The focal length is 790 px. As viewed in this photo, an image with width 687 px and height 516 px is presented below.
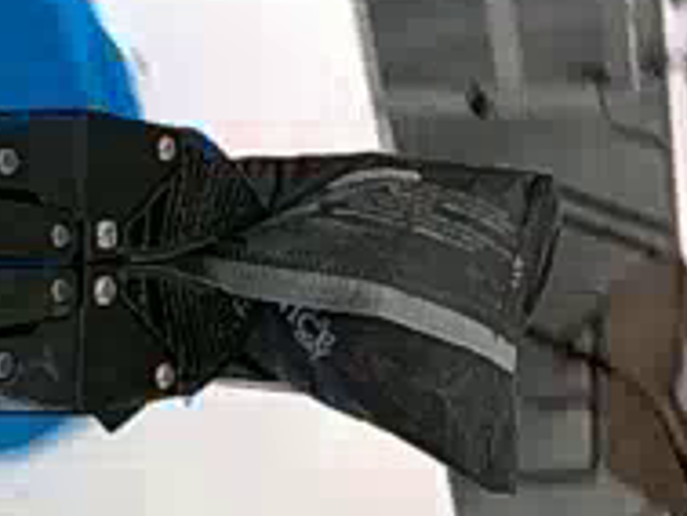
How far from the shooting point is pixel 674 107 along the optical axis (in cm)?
89.4

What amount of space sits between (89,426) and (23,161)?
270mm

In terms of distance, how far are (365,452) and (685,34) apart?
678 millimetres

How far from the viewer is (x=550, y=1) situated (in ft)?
6.247

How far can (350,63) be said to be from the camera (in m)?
0.466

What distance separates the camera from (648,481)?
1.497 metres

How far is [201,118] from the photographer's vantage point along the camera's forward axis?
0.406 metres

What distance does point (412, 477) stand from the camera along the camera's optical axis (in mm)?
547

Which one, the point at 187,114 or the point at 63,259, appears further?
the point at 187,114

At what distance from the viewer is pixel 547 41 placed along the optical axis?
6.286 feet

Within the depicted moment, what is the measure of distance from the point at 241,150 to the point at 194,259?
0.256 m

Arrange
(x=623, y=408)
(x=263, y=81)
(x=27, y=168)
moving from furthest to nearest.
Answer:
(x=623, y=408), (x=263, y=81), (x=27, y=168)

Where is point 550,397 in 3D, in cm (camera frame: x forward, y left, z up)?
(207.4, -56.1, -38.2)

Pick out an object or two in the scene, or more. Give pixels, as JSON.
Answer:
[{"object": "black packet", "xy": [401, 317]}]

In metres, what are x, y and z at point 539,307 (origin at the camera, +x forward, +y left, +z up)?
(2.019, -0.516, -0.130)

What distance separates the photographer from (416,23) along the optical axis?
161.6 cm

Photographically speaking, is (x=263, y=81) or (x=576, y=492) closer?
(x=263, y=81)

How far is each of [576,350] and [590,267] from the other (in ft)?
2.896
